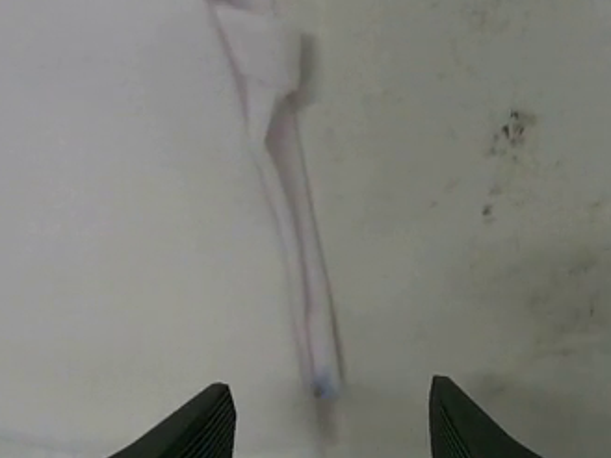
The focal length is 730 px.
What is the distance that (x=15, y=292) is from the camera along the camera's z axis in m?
0.26

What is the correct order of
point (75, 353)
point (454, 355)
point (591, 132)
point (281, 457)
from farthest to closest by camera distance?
point (75, 353)
point (281, 457)
point (454, 355)
point (591, 132)

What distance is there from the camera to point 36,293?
0.26 meters

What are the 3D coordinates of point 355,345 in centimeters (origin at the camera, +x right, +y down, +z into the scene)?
(1.3, 2.9, 18.2)

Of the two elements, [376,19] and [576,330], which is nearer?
[576,330]

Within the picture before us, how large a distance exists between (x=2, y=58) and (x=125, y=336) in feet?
0.34

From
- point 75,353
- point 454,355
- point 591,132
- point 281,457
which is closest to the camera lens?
point 591,132

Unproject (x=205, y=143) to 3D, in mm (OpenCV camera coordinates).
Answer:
(-27, -23, 206)

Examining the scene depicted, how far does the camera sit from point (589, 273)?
0.483ft

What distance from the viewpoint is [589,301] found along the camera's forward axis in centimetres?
14.7

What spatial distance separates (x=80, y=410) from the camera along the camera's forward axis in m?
0.25

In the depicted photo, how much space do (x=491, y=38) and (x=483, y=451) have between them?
3.67 inches

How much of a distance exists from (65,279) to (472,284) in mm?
143

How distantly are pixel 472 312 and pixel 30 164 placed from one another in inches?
6.33

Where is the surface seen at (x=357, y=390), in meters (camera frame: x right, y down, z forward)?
(0.013, 0.041, 0.183)

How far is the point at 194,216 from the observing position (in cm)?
21.0

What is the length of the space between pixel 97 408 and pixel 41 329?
36 mm

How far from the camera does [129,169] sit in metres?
0.22

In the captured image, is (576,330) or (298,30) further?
(298,30)

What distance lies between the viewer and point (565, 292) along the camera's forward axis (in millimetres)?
151

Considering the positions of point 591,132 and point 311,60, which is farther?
point 311,60

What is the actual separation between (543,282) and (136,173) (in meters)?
0.12

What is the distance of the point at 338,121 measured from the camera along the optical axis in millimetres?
180
